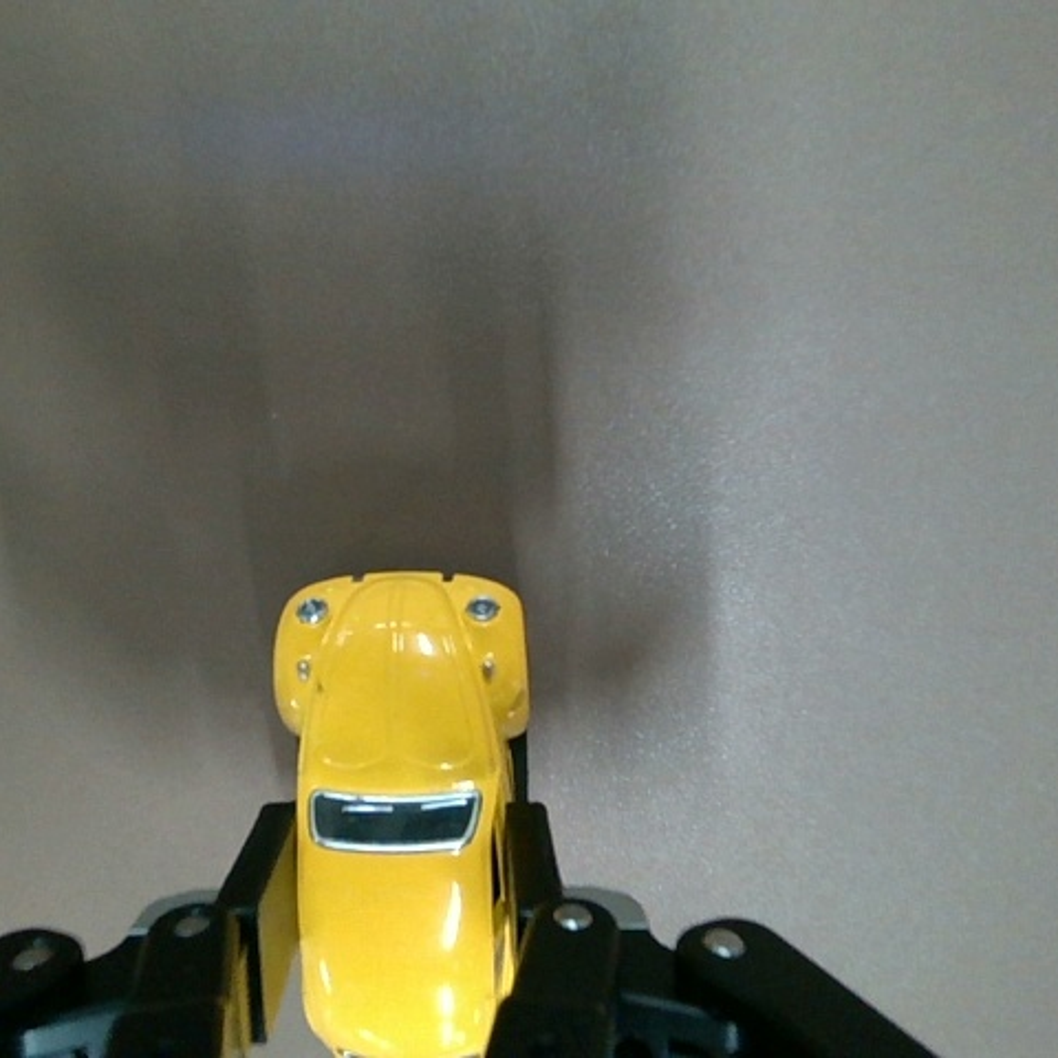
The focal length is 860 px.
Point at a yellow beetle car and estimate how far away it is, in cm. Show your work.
Location: (400, 666)
Endpoints: (297, 821), (504, 810)
Size in the image = √((504 − 297)² + (821 − 810)²) = 207 px
Physical size ≈ 3.4 cm
Depth = focal length × physical size ÷ size in the image = 860 × 3.4 ÷ 207 = 14.1 cm
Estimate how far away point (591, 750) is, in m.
0.169
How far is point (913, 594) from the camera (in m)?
0.159
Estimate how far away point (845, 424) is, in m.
0.154
